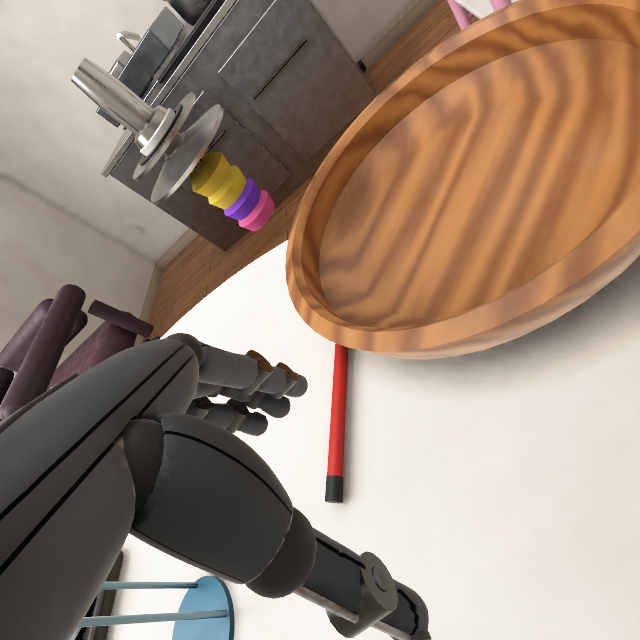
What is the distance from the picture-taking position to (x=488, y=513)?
26.7 centimetres

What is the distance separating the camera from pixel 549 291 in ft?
0.72

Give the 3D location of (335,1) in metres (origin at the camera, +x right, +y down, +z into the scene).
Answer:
(0.093, -1.919, 2.253)

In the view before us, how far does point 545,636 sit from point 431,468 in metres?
0.12

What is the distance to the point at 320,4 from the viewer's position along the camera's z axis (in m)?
2.26

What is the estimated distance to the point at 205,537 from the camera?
0.235 ft

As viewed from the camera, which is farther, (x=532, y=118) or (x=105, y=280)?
(x=105, y=280)

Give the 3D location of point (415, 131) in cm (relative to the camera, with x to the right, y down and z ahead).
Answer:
(12.1, -23.8, 47.3)

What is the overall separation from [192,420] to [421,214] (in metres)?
0.40

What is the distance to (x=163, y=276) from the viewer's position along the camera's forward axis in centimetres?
356.3

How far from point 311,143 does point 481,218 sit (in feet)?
6.78

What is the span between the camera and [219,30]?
1762 millimetres

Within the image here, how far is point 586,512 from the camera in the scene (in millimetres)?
232

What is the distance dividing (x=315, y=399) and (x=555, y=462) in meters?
0.24

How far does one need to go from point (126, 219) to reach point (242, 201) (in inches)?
111.13

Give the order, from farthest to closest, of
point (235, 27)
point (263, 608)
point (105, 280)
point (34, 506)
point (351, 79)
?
point (105, 280) > point (351, 79) > point (235, 27) > point (263, 608) > point (34, 506)

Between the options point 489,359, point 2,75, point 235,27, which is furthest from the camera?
point 2,75

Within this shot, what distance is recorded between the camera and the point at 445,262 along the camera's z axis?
14.53 inches

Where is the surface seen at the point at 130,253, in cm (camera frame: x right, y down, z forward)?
(-176.6, -62.0, 348.5)

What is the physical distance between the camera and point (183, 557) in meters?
0.07

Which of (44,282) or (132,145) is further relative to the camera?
(44,282)

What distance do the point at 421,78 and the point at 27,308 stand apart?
9.885ft
